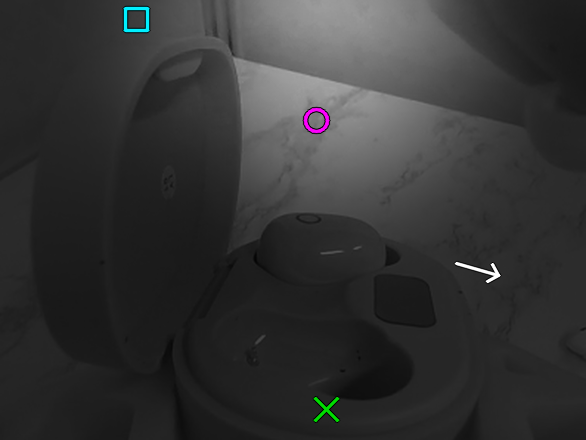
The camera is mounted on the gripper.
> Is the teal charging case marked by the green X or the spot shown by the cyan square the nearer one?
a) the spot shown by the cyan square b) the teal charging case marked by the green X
b)
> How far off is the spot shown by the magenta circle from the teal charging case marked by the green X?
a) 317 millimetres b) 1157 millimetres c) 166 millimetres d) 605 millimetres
d)
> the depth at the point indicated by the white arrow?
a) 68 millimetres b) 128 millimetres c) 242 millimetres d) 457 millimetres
d)
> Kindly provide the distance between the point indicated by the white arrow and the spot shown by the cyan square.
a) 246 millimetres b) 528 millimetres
b)
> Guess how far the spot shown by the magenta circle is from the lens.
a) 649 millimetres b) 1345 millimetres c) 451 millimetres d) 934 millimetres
a)
